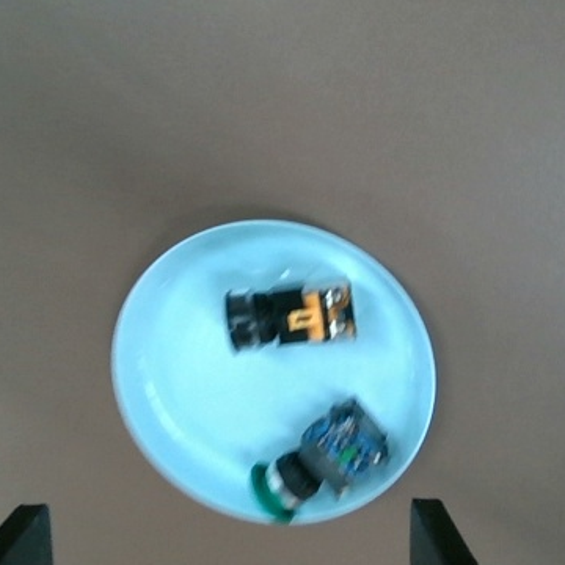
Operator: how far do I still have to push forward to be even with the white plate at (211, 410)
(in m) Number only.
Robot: 0.208
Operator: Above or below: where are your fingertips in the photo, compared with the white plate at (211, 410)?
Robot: below
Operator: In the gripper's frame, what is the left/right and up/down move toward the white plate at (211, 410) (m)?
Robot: 0.028 left / 0.034 down
